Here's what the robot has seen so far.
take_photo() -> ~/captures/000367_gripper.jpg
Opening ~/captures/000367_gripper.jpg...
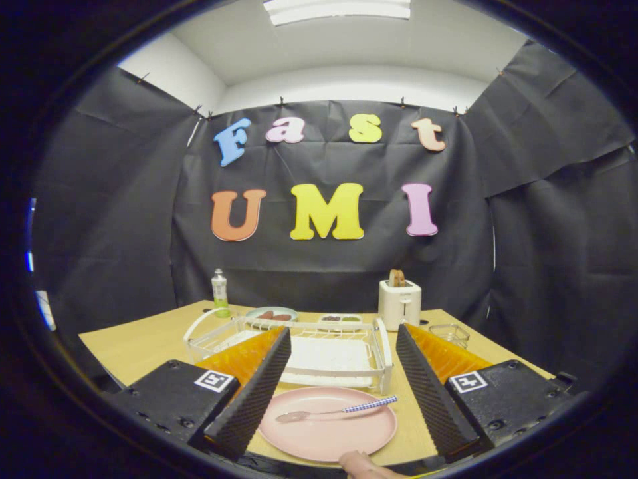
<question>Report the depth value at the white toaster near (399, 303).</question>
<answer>About 61 cm</answer>
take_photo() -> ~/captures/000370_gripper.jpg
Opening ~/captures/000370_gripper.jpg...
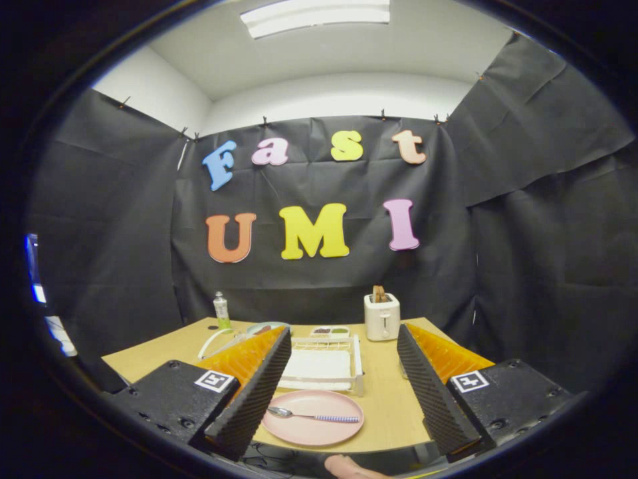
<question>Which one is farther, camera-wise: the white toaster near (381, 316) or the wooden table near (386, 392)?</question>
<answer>The white toaster</answer>
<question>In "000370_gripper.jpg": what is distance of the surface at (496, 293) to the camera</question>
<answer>About 74 cm</answer>
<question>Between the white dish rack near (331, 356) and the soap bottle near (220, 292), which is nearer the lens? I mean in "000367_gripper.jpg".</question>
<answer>The white dish rack</answer>
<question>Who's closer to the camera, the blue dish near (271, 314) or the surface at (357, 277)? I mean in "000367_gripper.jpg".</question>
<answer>The blue dish near (271, 314)</answer>
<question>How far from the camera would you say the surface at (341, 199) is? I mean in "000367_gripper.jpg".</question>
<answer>About 102 cm</answer>
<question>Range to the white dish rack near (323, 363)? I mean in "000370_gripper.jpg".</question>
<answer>About 53 cm</answer>
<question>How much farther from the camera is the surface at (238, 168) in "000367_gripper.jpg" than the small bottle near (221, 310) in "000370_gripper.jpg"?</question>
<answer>32 cm</answer>
